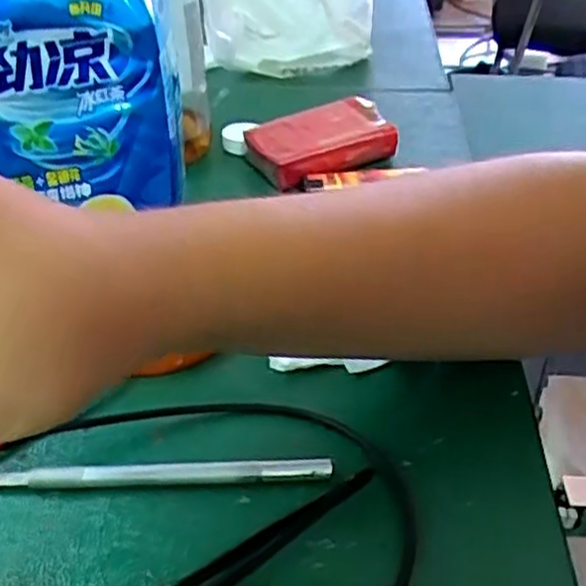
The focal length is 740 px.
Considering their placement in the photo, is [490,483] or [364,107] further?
[364,107]

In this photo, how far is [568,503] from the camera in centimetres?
95.8

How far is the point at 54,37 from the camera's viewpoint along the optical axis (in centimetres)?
32.2

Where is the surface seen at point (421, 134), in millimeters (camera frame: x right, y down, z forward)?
(94, -116, 538)

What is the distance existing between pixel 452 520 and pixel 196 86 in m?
0.319

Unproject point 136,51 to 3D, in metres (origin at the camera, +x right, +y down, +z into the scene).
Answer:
(-0.071, -0.110, 0.333)

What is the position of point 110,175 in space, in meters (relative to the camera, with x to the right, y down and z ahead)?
(-0.090, -0.058, 0.363)

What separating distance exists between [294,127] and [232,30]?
6.33 inches

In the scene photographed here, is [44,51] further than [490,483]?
Yes

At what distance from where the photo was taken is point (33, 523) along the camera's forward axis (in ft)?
0.875

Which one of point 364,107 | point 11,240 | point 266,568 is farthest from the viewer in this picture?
point 364,107

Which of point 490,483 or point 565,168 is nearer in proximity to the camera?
point 490,483

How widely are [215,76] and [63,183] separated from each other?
28.7 centimetres

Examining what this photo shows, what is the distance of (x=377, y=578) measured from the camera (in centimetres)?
25.0

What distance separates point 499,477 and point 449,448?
0.070ft

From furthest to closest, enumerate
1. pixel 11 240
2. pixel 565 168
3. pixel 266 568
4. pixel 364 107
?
pixel 364 107
pixel 565 168
pixel 266 568
pixel 11 240

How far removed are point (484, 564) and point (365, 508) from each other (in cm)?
4.5

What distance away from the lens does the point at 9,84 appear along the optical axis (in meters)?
0.333

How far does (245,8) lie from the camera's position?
599mm

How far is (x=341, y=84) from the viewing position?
61.4 centimetres

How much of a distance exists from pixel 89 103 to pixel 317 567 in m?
0.229

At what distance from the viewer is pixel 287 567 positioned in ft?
0.823

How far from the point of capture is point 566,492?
0.964m
